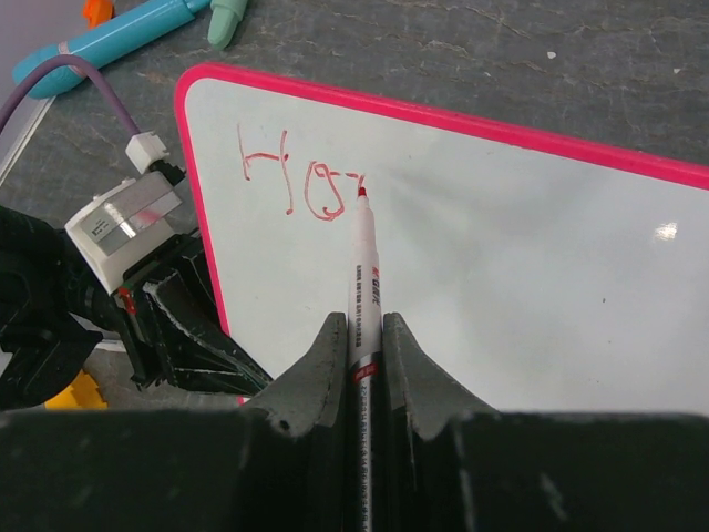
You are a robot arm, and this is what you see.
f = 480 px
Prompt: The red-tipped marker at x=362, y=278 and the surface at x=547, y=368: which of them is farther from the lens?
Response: the surface at x=547, y=368

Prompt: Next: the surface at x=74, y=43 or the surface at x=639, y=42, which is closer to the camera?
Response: the surface at x=639, y=42

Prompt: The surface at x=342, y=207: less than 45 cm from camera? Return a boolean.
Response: true

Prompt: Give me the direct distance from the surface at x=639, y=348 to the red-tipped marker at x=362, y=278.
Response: approximately 12.7 cm

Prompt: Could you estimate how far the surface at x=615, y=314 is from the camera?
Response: approximately 18.5 cm

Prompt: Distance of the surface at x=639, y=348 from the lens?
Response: approximately 18.9 cm

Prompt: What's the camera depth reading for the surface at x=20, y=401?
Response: approximately 34.7 cm

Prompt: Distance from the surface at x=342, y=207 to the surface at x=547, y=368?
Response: approximately 12.0 cm

